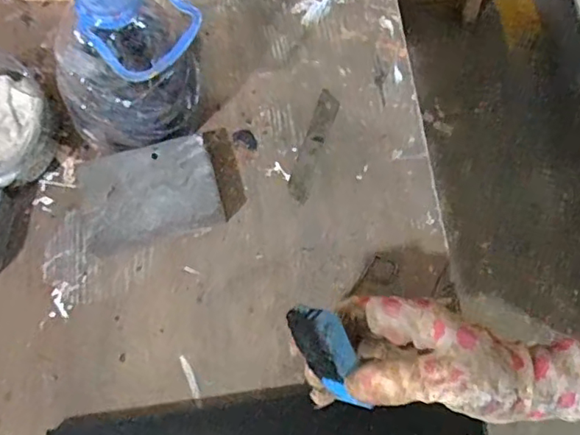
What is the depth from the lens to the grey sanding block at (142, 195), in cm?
42.0
